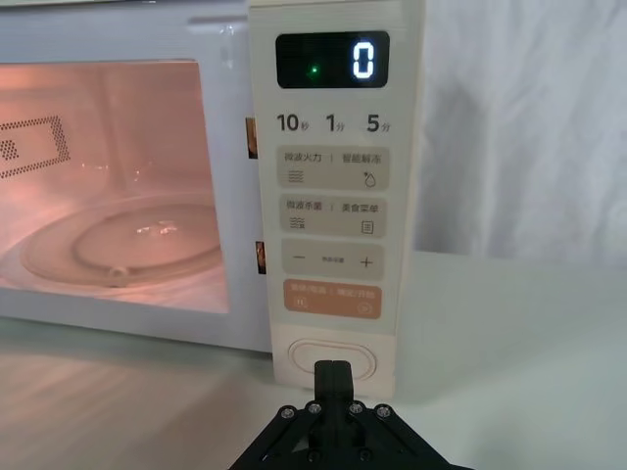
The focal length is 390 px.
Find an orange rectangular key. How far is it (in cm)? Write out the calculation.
Pixel: (332, 299)
Endpoints: (284, 294), (381, 303)
Span in the image = √((381 − 284)² + (303 − 294)²) = 97 px
Physical span ≈ 5.8 cm
Depth = focal length × physical span / span in the image = 390 × 5.8 / 97 = 23.3 cm
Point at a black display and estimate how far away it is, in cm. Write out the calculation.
Pixel: (332, 61)
Endpoints: (277, 62), (388, 59)
Span in the image = √((388 − 277)² + (62 − 59)²) = 111 px
Physical span ≈ 5.2 cm
Depth = focal length × physical span / span in the image = 390 × 5.2 / 111 = 18.3 cm
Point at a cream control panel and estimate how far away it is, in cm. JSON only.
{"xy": [333, 196], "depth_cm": 20.4}
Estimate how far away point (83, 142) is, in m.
0.52
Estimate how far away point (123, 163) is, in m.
0.57
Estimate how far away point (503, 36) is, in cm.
44.1
